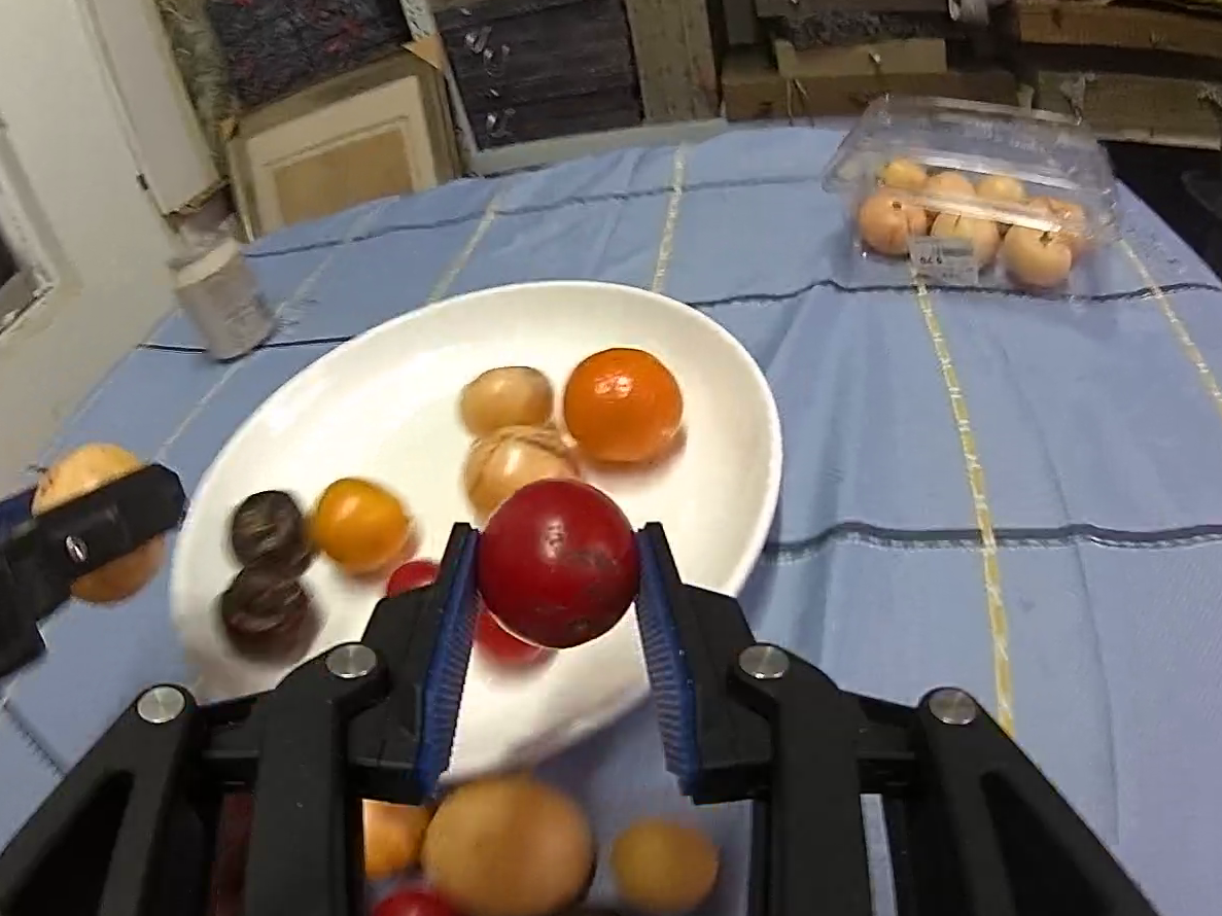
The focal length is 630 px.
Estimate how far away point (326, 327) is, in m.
0.45
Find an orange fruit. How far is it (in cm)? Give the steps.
Pixel: (624, 402)
Opposite edges: (562, 406), (683, 406)
Size in the image = 683 - 562 = 121 px
True size: about 4.6 cm
Distance from the camera = focal length * true size / size in the image = 630 * 4.6 / 121 = 24.0 cm
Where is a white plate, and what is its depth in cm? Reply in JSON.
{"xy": [372, 412], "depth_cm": 32.4}
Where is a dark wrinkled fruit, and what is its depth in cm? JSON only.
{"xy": [269, 528], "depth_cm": 24.4}
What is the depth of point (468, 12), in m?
1.16
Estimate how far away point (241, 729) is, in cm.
6.7
